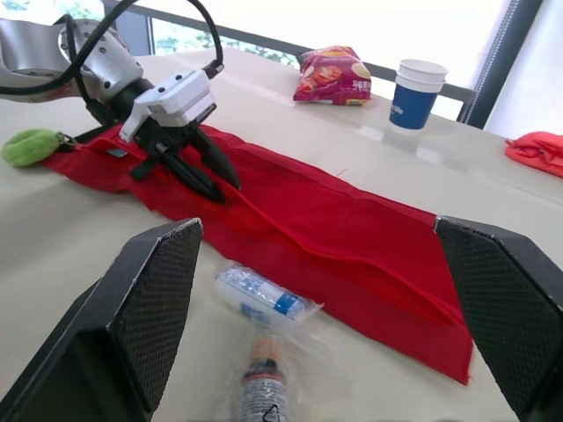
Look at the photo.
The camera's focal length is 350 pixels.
What distance is the spot at (141, 285) from the camera at?
=> approximately 7cm
I'm checking: the spot at (330, 70) further than 40cm from the camera? (Y/N)
=> Y
Farther one, the spot at (337, 277) or the spot at (215, 394)?
=> the spot at (337, 277)
Can you tell how far the spot at (471, 37) is from the camera?
=> approximately 72cm
How far from the camera would you say the spot at (23, 48) is?
=> approximately 28cm
